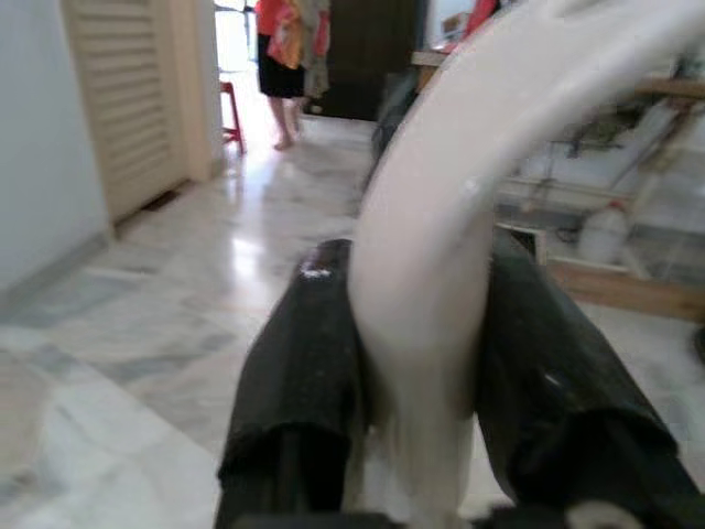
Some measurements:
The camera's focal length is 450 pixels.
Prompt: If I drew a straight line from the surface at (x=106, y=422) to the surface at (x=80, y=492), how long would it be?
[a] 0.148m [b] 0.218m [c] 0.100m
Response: [a]

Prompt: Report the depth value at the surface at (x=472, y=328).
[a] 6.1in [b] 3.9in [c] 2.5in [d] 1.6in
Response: [c]

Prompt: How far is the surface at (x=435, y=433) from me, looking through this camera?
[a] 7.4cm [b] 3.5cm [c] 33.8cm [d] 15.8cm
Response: [a]

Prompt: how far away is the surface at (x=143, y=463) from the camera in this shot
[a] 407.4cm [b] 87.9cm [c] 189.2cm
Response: [b]

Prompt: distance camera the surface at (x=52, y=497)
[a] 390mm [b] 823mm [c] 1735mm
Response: [b]

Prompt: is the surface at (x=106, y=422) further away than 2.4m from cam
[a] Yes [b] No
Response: [b]

